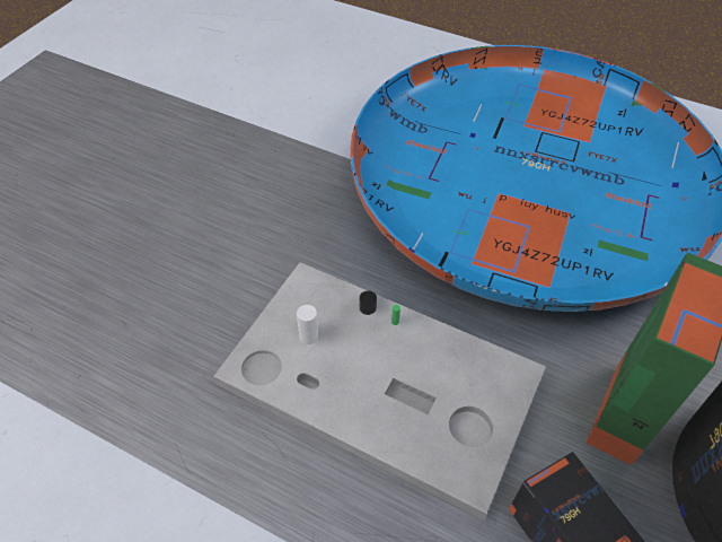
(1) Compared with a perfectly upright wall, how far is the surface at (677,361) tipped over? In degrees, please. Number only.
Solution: 0
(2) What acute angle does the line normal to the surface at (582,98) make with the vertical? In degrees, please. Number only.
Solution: 22
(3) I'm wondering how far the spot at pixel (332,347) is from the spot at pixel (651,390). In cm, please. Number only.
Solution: 17.0
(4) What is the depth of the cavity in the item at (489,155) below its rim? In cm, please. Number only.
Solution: 2.7
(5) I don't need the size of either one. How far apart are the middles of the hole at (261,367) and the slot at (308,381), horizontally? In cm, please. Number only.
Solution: 2.8
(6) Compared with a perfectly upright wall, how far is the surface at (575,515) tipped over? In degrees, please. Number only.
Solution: 90
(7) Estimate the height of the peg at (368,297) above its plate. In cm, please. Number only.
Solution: 1.0
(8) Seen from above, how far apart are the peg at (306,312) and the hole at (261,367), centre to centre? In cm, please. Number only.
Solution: 3.3
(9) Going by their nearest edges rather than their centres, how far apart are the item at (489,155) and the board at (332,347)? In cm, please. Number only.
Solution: 2.3
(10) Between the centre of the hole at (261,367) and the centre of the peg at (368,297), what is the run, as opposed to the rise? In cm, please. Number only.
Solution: 7.3
